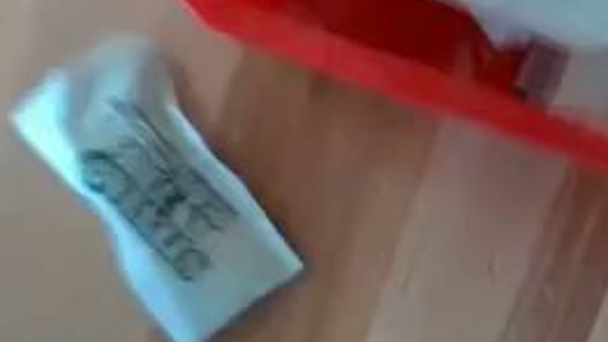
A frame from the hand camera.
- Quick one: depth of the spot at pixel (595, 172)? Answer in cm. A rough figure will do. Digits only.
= 17
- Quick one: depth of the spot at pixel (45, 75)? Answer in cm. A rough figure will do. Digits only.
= 15
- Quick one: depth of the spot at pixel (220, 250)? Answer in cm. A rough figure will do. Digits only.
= 15
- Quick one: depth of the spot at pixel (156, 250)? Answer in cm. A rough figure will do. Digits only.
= 15
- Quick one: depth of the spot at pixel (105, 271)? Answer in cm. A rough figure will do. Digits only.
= 16
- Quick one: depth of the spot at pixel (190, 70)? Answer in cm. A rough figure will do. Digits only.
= 16
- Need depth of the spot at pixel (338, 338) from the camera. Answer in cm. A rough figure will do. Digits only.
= 16
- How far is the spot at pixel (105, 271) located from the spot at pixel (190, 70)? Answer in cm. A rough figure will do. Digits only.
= 5
